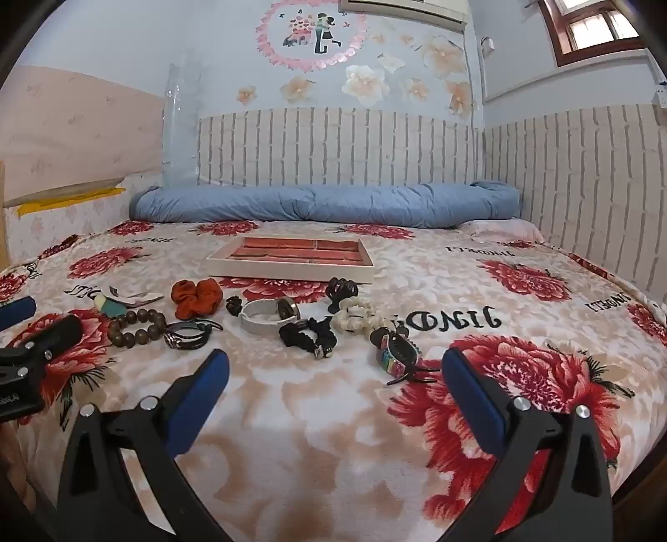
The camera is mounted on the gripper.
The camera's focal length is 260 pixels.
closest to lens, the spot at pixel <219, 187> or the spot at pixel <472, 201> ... the spot at pixel <472, 201>
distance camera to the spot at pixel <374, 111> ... 127.9 centimeters
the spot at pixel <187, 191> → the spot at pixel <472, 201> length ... 135.4 centimeters
